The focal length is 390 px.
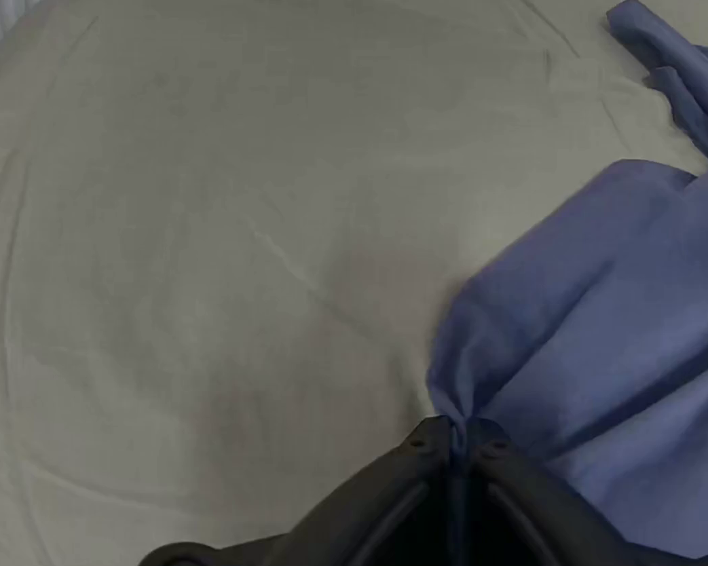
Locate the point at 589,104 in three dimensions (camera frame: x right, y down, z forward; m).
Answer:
(0.128, -0.103, 0.173)

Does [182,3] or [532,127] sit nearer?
[532,127]

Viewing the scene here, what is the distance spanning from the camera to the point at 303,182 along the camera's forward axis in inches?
6.28

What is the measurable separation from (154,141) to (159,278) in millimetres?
82

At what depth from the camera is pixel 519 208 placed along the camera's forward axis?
0.145 metres

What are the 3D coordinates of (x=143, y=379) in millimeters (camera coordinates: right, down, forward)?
(-78, 35, 128)

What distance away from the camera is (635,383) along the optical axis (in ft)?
0.367

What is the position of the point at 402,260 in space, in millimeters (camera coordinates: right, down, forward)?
(18, -8, 139)

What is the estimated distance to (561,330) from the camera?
0.120m

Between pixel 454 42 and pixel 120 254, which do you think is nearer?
pixel 120 254

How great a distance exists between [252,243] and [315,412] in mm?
69

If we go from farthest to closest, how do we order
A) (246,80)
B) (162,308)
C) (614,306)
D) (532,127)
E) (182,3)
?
(182,3) > (246,80) > (532,127) > (162,308) > (614,306)

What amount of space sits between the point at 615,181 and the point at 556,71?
0.298 feet

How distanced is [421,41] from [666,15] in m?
0.327

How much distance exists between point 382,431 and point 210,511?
0.063 m

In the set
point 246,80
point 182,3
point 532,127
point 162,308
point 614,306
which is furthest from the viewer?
point 182,3

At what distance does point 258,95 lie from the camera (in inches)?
7.35

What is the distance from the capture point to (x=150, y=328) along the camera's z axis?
13.7 cm

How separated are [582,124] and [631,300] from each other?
4.12 inches

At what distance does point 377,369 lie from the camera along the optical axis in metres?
0.123

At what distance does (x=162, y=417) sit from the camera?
122 millimetres

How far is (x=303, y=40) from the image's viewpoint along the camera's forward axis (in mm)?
210

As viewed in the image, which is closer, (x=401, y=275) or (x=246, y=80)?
(x=401, y=275)
